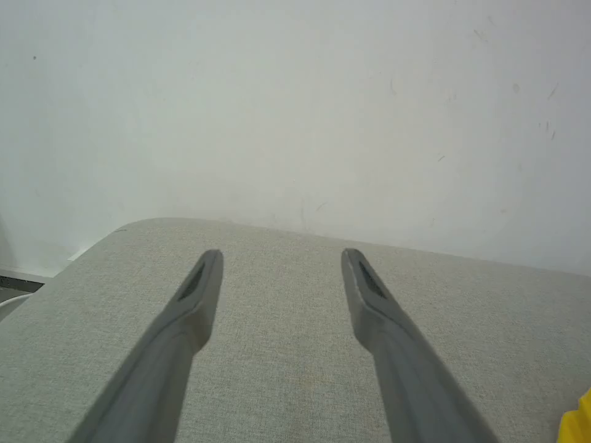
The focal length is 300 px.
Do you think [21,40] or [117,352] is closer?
[117,352]

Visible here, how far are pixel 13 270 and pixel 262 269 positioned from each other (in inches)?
32.36

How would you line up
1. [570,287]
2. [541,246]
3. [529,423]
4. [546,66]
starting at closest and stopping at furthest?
[529,423] → [570,287] → [546,66] → [541,246]

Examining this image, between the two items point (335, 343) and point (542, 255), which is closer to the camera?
point (335, 343)

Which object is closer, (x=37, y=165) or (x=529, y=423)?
(x=529, y=423)

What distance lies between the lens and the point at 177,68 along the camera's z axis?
523 millimetres

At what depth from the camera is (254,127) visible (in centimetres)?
56.1

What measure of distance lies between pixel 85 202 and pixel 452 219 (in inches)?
30.85

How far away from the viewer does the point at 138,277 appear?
34.5 centimetres

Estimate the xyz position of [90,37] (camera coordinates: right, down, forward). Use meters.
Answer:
(-0.359, -0.321, 0.508)

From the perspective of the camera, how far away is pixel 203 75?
525 mm

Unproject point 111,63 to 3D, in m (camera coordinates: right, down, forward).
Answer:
(-0.330, -0.282, 0.526)

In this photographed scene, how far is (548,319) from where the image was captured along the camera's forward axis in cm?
34.5

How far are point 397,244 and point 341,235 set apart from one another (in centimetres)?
11.8

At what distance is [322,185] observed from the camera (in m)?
0.604

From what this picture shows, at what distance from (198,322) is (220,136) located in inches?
21.32

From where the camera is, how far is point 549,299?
0.384 m

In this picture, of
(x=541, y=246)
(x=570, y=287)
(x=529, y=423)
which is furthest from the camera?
(x=541, y=246)

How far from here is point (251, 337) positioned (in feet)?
0.905

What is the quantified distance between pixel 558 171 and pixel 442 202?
0.211m

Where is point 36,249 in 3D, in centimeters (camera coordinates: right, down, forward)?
(-64.7, 7.0, 73.9)

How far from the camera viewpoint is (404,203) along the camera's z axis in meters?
0.608

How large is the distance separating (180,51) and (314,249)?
40.8 cm
